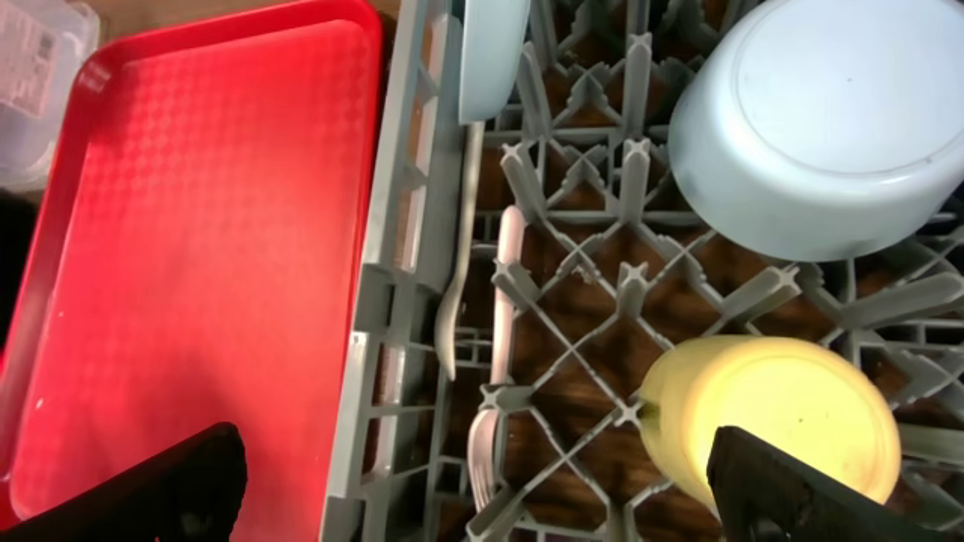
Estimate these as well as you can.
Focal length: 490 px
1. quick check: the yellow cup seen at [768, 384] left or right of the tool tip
right
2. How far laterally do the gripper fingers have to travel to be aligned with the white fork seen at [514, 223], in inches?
0.7 right
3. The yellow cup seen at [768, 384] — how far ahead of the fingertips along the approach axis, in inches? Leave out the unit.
1.7
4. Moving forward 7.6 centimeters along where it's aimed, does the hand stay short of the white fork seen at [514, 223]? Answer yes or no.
Yes.
